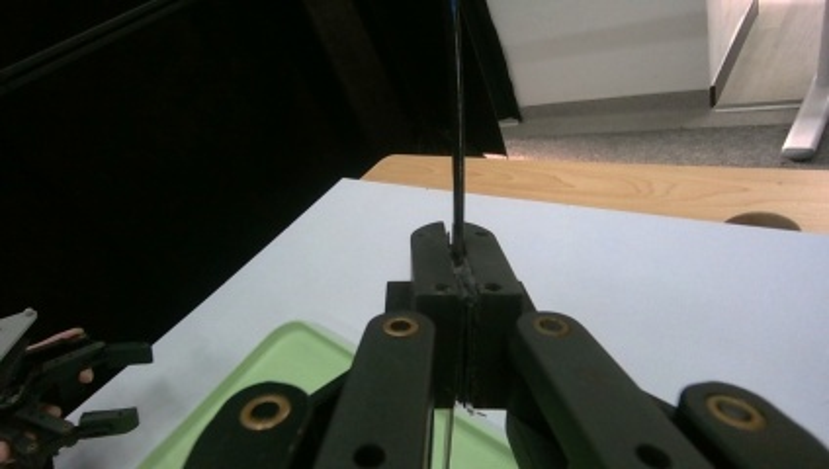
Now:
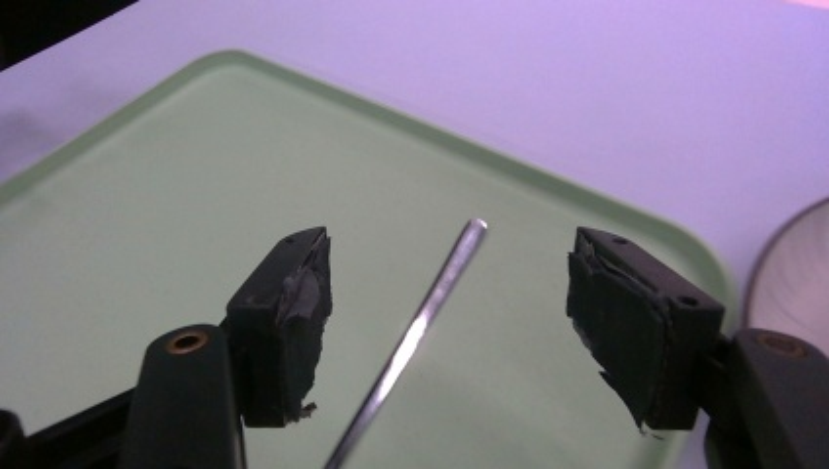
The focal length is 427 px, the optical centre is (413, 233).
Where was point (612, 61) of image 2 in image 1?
[583, 304]
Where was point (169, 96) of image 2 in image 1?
[253, 364]
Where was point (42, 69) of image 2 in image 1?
[178, 340]
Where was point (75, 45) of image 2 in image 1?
[199, 316]
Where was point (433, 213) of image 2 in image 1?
out of view
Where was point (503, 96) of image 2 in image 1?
hidden
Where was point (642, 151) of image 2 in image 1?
hidden
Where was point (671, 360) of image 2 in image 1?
on the gripper
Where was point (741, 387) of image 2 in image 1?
on the gripper
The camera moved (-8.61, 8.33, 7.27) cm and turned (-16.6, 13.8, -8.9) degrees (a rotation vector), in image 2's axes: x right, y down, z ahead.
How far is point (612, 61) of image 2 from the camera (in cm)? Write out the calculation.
Match in image 1: (583, 304)
Lens distortion: small
Corrected for the turn = (583, 304) rotated by (16.6, -13.8, 8.9) degrees = (468, 195)
Shift in x = 468 - 612 = -144 px
Pixels from centre = 468 - 413 = 55 px
Depth = (focal length × move right - pixels from centre × move ahead) / shift = (427 × (-8.61) - 55 × 7.27) / (-144) = (-3676.47 - 399.85) / (-144) = -4076.32 / (-144) = 28.3 cm
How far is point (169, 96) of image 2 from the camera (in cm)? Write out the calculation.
Match in image 1: (253, 364)
Lens distortion: small
Corrected for the turn = (253, 364) rotated by (16.6, -13.8, 8.9) degrees = (120, 208)
Shift in y = 208 - 96 = 112 px
Pixels from centre = 208 - 233 = -25 px
Depth = (focal length × move down - pixels from centre × move ahead) / shift = (427 × 8.33 - (-25) × 7.27) / 112 = (3556.91 - (-181.75)) / 112 = 3738.66 / 112 = 33.4 cm
